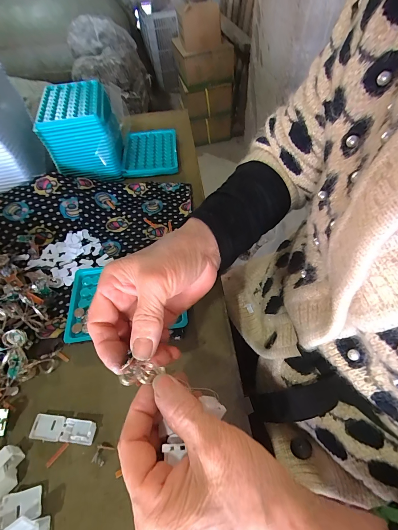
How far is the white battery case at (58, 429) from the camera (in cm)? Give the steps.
Edge pixels: (32, 426), (95, 433)
Physical span: about 5.7 cm
Apparent span = sqrt((95 - 32)^2 + (433 - 426)^2) = 63 px
Focal length: about 270 px
Depth = focal length * physical span / apparent span = 270 * 5.7 / 63 = 24.4 cm
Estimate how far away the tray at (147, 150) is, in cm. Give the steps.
Edge pixels: (123, 155), (177, 155)
Physical span: about 10.1 cm
Apparent span = 177 - 123 = 54 px
Depth = focal length * physical span / apparent span = 270 * 10.1 / 54 = 50.5 cm
